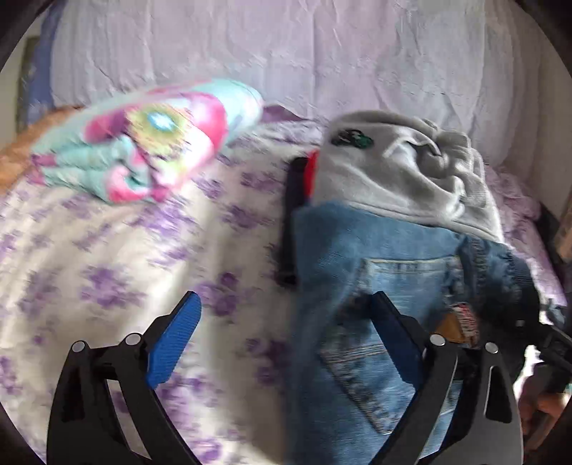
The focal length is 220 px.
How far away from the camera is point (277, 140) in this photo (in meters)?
0.461

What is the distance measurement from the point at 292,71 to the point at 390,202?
0.497 meters

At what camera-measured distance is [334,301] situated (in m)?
0.109

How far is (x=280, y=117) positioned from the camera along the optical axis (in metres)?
0.543

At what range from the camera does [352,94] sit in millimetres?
463

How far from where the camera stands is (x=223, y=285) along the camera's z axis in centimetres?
17.3

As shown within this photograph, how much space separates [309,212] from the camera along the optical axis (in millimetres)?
150

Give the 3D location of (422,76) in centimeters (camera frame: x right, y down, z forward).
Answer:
(35.4, -40.6, 36.7)

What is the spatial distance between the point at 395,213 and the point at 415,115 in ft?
1.547

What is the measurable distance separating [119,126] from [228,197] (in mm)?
171

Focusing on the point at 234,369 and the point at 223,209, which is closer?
the point at 234,369

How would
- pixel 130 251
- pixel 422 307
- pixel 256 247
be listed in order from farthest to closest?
pixel 256 247
pixel 130 251
pixel 422 307

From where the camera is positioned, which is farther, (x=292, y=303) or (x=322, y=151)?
(x=322, y=151)

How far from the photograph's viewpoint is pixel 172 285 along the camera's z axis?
0.519ft

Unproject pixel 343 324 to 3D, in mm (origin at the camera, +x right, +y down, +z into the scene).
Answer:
(30, 46, 103)

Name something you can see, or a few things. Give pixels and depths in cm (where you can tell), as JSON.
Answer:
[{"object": "folded blue jeans", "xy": [385, 271], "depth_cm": 12.0}, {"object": "folded floral blanket", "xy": [150, 157], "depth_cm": 19.5}, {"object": "lace-covered headboard", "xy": [322, 53]}, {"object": "grey garment", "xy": [400, 172], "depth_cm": 17.2}]

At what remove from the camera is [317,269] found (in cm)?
12.3

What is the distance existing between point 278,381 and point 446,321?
12.2cm
